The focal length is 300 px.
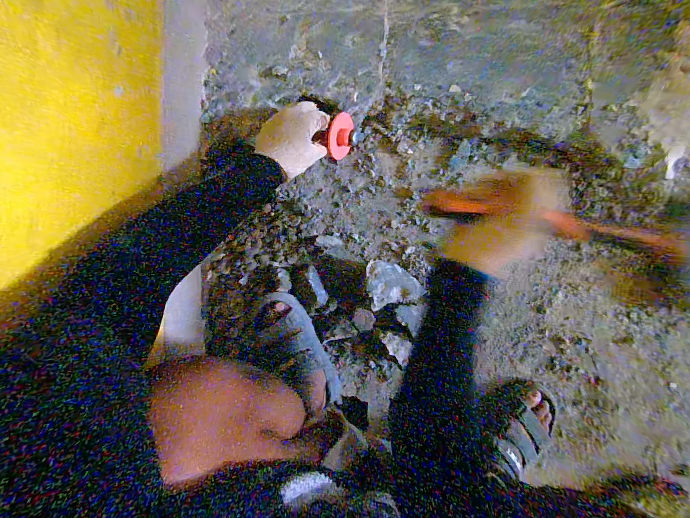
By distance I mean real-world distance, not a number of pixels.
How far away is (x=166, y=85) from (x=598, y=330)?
856 millimetres

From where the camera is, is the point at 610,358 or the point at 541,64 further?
the point at 610,358

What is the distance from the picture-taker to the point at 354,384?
0.632 metres

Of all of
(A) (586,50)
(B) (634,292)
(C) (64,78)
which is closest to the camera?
(C) (64,78)

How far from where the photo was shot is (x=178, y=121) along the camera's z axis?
472 millimetres

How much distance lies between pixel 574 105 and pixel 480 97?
0.491 ft

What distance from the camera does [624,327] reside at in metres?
0.572

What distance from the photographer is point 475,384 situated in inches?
22.52

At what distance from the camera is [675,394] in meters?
0.573

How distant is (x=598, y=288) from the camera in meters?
0.571

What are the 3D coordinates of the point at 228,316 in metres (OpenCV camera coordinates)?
(-0.234, 0.116, 0.606)

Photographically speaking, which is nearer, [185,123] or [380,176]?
[185,123]

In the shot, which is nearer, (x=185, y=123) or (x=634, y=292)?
(x=185, y=123)

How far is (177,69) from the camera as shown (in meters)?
0.455

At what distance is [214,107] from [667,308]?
0.911 m

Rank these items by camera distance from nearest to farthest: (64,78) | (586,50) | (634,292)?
(64,78), (586,50), (634,292)

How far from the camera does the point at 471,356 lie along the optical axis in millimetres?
592

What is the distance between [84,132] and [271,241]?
12.89 inches

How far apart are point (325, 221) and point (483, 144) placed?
330mm

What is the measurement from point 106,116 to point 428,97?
18.76 inches

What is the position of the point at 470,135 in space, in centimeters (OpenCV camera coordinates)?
(22.7, -22.3, 54.5)

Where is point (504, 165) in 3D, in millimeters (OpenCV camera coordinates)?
(299, -174, 564)

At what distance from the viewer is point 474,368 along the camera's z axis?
58.6 centimetres
